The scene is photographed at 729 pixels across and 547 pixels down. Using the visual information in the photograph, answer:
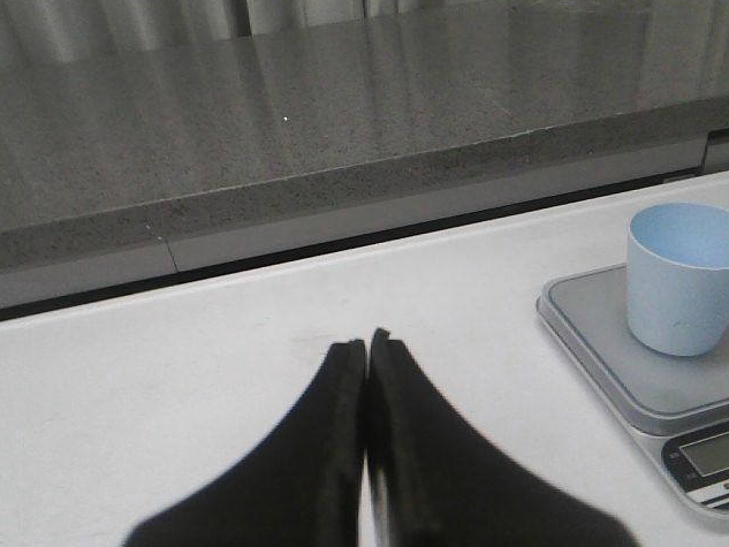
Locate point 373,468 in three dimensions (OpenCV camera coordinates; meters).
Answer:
(0.002, 0.035, 0.104)

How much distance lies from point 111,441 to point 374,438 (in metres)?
0.385

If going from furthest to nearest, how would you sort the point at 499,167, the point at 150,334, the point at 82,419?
the point at 499,167
the point at 150,334
the point at 82,419

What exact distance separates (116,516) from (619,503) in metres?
0.313

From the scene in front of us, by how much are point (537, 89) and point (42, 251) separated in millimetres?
546

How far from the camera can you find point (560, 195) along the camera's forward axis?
2.052ft

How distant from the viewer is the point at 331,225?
1.905 ft

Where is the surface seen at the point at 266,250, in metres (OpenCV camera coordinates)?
(-0.101, -0.024, 0.584)

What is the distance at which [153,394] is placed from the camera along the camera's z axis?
1.507ft

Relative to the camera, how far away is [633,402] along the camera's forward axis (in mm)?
355

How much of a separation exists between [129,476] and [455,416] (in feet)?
1.237

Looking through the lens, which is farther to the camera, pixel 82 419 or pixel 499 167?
pixel 499 167

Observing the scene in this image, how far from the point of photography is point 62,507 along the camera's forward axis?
15.21 inches

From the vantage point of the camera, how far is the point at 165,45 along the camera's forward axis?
101.4 centimetres

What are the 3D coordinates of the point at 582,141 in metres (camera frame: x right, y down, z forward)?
(0.222, -0.135, 0.572)

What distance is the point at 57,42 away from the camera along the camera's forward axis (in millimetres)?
967

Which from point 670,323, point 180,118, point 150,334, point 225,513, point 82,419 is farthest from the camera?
point 180,118

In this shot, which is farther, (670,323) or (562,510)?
(670,323)

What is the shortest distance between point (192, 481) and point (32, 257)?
0.925 feet

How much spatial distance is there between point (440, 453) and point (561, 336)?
1.245 ft

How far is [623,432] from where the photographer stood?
0.381 meters

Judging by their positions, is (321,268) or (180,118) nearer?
(321,268)

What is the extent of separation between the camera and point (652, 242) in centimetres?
38.6
